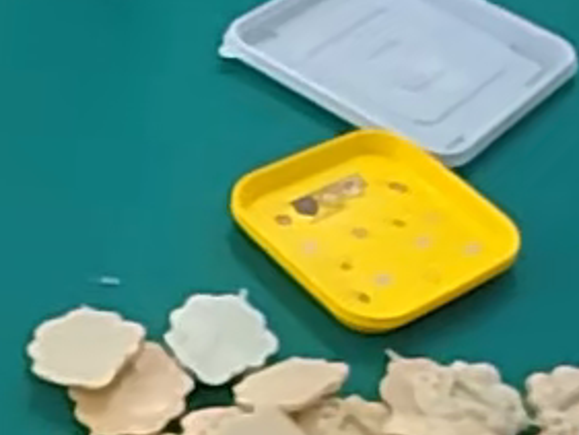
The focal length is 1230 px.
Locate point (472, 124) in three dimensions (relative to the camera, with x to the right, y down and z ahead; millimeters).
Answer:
(132, -67, 886)

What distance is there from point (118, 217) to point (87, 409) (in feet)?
0.521

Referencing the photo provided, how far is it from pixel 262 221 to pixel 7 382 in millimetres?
194

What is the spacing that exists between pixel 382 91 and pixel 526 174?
0.409 ft

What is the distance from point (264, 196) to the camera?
30.78 inches

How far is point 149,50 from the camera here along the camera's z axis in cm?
89.8

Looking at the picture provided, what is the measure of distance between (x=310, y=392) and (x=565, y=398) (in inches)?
6.12

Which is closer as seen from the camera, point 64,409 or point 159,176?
point 64,409

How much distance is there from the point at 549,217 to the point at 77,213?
0.312 metres

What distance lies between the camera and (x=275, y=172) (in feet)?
2.614

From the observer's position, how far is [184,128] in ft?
2.721

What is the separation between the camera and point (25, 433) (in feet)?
2.072

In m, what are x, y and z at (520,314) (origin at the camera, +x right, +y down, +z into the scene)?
(0.143, 0.060, 0.758)

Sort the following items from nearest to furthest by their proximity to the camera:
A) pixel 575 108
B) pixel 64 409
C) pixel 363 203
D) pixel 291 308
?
pixel 64 409, pixel 291 308, pixel 363 203, pixel 575 108

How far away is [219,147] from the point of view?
0.812 meters

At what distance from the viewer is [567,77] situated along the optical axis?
0.931 metres

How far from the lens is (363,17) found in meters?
0.980

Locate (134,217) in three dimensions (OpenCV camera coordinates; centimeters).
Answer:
(-9.4, 0.0, 76.4)

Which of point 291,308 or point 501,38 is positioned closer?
point 291,308

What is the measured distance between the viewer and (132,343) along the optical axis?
2.203 ft

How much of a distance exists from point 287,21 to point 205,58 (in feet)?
0.257

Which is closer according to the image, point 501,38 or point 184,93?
point 184,93

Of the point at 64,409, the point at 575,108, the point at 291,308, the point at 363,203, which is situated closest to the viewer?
the point at 64,409
